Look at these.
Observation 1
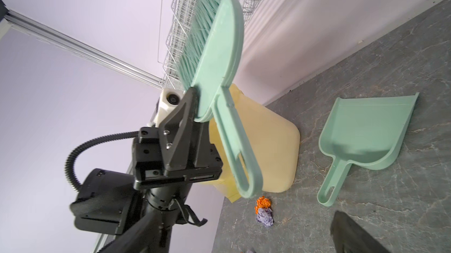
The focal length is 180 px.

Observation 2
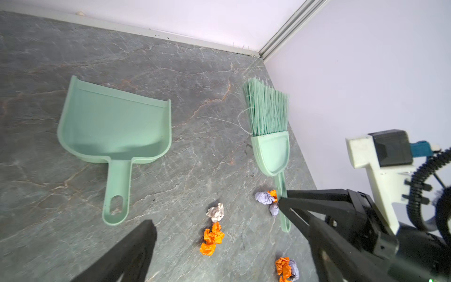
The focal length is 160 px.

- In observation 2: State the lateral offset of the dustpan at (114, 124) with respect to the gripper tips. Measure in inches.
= 7.2 left
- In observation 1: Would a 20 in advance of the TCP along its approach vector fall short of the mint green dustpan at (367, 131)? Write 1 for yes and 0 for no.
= 0
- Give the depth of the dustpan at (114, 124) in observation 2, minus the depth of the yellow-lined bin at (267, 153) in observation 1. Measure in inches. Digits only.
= -5.8
